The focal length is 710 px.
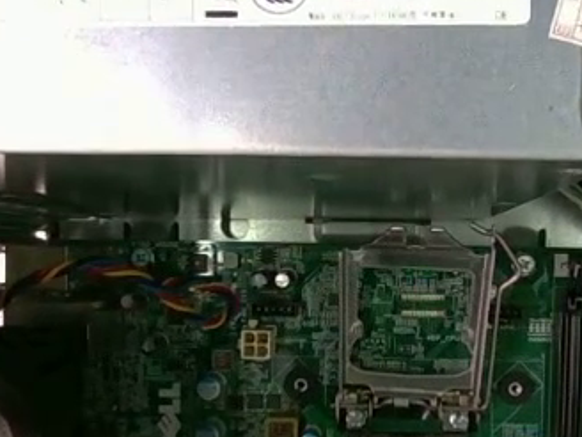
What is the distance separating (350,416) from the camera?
0.778 feet

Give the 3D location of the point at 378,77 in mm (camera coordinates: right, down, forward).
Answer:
(13, -20, 104)

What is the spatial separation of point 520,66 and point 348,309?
145mm

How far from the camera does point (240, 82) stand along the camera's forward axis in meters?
0.106

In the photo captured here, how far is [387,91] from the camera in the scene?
4.07 inches

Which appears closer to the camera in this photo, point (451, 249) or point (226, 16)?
point (226, 16)

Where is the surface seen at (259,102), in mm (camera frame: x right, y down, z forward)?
(-4, -17, 106)

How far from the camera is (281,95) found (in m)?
0.105

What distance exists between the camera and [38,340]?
0.193m

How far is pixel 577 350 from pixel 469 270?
46 mm

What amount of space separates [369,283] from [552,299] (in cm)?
6.3

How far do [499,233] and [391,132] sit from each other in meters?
0.156

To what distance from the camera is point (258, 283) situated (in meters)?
0.239

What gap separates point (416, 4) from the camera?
104 millimetres

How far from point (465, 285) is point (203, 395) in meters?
0.098

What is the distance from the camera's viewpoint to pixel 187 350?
24.8 centimetres

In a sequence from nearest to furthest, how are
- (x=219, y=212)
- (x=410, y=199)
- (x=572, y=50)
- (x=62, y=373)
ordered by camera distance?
(x=572, y=50), (x=410, y=199), (x=62, y=373), (x=219, y=212)

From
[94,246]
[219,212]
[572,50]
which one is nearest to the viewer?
[572,50]

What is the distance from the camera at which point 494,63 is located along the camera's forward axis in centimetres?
10.2

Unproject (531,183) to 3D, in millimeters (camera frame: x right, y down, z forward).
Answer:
(45, -7, 129)

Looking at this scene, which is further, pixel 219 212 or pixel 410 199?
pixel 219 212

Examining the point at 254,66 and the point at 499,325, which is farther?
the point at 499,325

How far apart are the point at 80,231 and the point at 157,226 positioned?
27 mm
